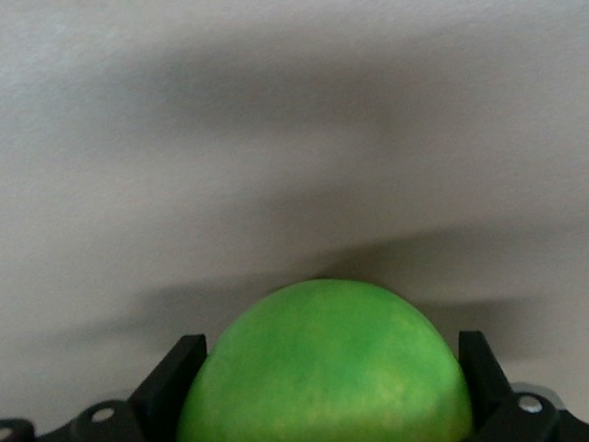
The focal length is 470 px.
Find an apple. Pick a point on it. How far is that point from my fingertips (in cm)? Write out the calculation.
Where the fingertips would meet: pixel (332, 344), depth ≈ 16.4 cm
Apple: pixel (332, 372), depth ≈ 10.6 cm
Ahead = object depth - fingertip depth = 10.6 - 16.4 = -5.8 cm
Right of the fingertips ≈ 0.4 cm
Down from the fingertips ≈ -1.5 cm
Total distance = sqrt(ahead^2 + right^2 + down^2) = sqrt((-5.8)^2 + 0.4^2 + (-1.5)^2) = 6.0 cm
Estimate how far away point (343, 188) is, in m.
0.148
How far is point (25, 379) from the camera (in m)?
0.183
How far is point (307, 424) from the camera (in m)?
0.099
